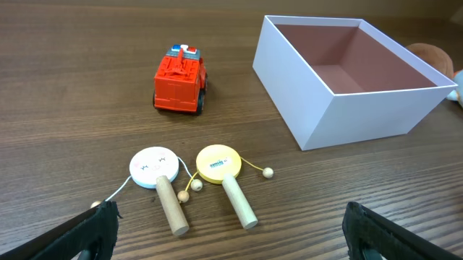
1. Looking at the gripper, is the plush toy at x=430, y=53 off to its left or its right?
My answer: right.
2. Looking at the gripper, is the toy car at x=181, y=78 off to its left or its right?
My answer: left.
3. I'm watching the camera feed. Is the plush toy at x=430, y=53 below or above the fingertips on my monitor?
The plush toy at x=430, y=53 appears above the fingertips in the image.
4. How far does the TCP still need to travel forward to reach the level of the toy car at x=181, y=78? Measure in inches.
About 7.4in.
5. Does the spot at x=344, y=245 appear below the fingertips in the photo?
Yes.
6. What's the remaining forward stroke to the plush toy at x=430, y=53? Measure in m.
0.316m or so.
